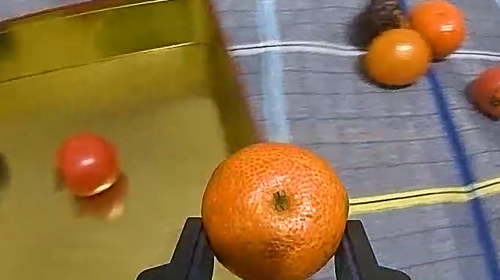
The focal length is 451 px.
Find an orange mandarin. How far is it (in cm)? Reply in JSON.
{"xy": [273, 212], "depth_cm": 10.1}
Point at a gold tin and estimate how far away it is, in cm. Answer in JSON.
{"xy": [13, 278], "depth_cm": 18.4}
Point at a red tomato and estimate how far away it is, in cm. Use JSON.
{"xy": [86, 161], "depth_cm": 19.8}
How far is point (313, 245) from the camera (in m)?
0.102
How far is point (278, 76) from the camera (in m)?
0.271
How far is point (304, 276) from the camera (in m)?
0.106
